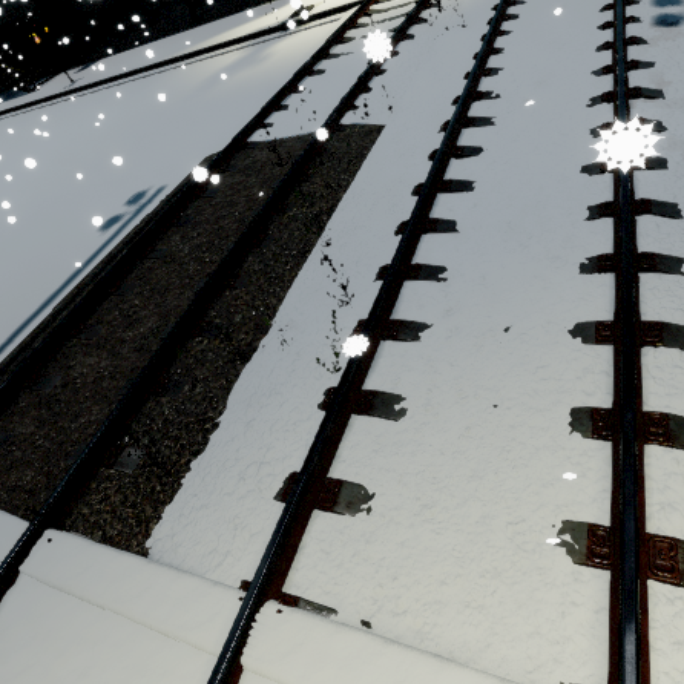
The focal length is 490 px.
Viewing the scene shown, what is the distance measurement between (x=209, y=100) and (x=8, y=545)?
12081 millimetres

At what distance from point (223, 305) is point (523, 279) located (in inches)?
136

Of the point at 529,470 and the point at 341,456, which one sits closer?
the point at 529,470

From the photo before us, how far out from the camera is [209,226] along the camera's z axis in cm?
767

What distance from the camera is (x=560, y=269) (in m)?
4.27

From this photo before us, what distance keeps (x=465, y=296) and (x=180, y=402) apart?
9.83 feet

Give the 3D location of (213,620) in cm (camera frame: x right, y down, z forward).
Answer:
(-80, 176, 327)

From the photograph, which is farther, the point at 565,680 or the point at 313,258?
the point at 313,258

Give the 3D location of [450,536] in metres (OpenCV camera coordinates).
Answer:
(0.70, 1.22, 3.13)

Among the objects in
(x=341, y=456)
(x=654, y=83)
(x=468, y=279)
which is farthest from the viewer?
(x=654, y=83)

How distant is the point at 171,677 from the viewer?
3175mm

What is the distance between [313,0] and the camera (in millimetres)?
16468

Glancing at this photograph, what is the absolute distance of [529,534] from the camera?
2937 millimetres

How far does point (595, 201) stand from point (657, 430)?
265 centimetres

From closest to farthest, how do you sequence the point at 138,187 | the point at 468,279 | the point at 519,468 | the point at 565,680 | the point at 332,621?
the point at 565,680
the point at 332,621
the point at 519,468
the point at 468,279
the point at 138,187

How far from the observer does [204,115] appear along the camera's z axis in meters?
12.4

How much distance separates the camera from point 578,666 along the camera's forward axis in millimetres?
2445

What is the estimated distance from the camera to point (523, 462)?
323cm

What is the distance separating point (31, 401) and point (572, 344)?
19.4ft

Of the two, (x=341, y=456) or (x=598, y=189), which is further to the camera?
(x=598, y=189)

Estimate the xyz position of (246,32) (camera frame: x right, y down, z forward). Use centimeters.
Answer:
(-318, -1046, 1639)

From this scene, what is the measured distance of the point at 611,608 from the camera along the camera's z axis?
252 centimetres

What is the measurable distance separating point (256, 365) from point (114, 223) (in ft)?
20.1
